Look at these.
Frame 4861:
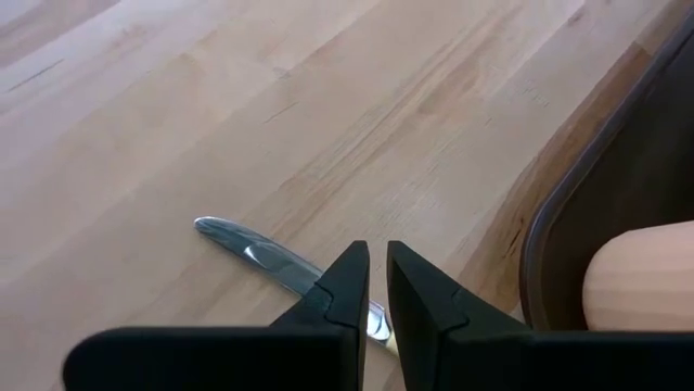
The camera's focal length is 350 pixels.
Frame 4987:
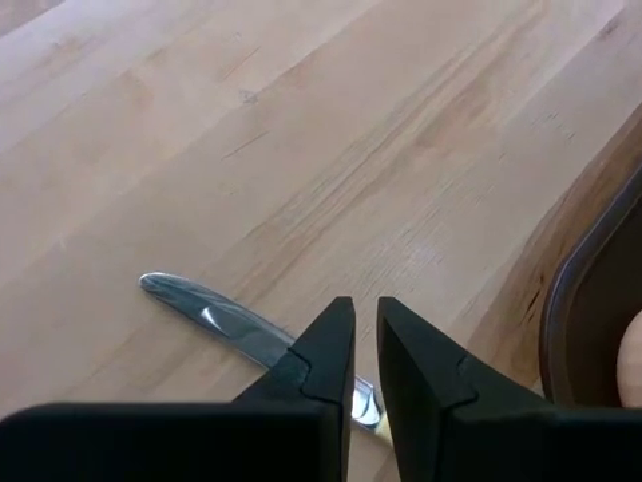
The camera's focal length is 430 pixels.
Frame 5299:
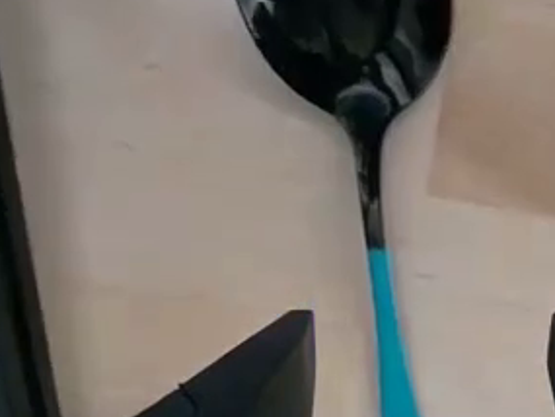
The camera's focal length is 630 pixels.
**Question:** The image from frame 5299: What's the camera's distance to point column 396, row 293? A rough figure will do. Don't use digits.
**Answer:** Seventeen centimetres

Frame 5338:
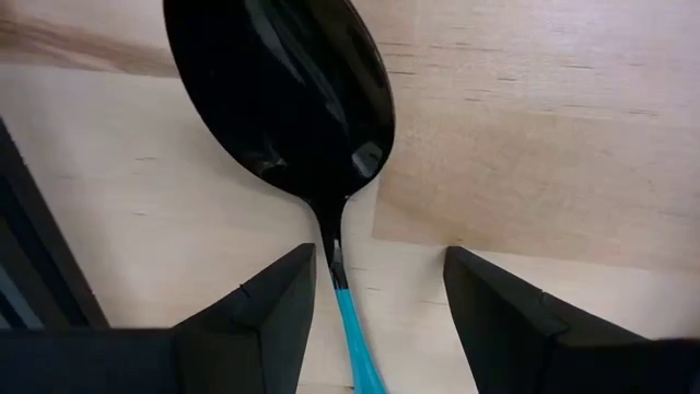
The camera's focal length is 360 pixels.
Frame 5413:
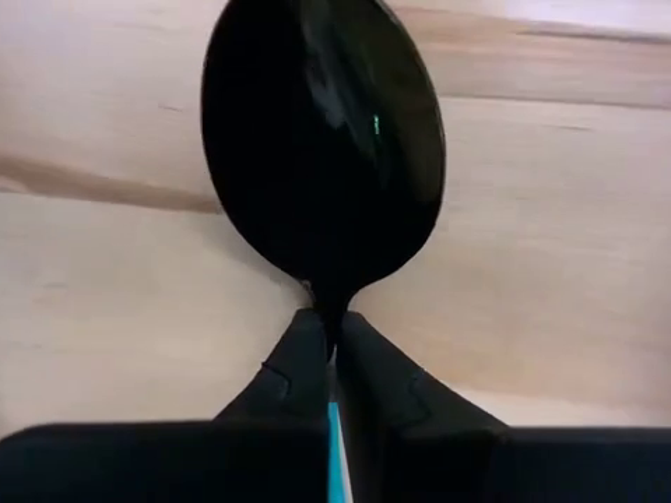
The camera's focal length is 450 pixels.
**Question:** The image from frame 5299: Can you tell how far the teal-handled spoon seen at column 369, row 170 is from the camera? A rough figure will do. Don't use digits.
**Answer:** Fourteen centimetres

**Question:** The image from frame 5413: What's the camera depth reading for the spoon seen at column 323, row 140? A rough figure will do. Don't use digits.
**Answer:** Nine centimetres

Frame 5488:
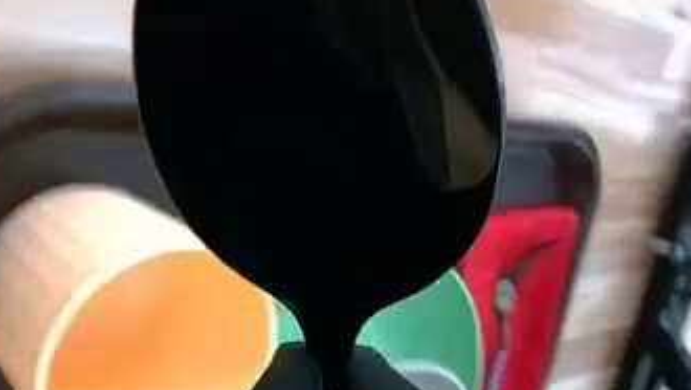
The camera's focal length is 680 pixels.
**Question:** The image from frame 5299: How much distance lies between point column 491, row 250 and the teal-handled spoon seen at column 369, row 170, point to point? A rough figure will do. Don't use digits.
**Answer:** Four centimetres

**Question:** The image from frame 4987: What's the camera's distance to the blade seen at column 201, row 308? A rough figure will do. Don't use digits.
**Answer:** Seventeen centimetres

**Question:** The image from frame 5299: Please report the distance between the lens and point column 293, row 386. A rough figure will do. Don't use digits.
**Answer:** Nine centimetres

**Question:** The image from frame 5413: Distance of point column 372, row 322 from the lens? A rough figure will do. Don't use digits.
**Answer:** Twelve centimetres

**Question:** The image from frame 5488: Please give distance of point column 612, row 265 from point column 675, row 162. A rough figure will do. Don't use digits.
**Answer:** Eleven centimetres

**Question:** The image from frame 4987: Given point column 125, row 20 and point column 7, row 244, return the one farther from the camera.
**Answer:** Point column 125, row 20

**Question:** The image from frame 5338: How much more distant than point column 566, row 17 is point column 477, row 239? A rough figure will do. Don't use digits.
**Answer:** Four centimetres

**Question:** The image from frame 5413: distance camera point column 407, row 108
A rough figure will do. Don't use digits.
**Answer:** Nine centimetres

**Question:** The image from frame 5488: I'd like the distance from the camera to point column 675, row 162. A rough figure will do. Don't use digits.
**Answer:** Sixty-three centimetres

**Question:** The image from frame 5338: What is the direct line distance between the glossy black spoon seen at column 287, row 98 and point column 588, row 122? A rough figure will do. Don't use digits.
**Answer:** Seven centimetres

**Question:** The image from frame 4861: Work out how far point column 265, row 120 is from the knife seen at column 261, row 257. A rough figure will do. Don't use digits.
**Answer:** Seven centimetres

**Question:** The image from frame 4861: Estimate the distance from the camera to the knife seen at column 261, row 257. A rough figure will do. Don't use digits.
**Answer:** Seventeen centimetres

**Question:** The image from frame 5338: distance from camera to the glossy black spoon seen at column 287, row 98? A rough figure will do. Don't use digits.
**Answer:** Eight centimetres

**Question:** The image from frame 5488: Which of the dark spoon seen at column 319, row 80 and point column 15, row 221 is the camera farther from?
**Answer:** Point column 15, row 221

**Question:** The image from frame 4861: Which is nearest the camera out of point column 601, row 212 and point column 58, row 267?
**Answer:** Point column 58, row 267

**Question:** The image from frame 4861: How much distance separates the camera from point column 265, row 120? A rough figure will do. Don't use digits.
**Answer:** Nineteen centimetres

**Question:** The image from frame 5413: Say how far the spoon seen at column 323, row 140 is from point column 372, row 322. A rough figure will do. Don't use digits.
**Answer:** Five centimetres

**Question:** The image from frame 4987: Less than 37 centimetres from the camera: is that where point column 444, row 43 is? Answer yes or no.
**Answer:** Yes

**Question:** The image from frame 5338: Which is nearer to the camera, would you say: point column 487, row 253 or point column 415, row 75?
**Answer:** Point column 415, row 75

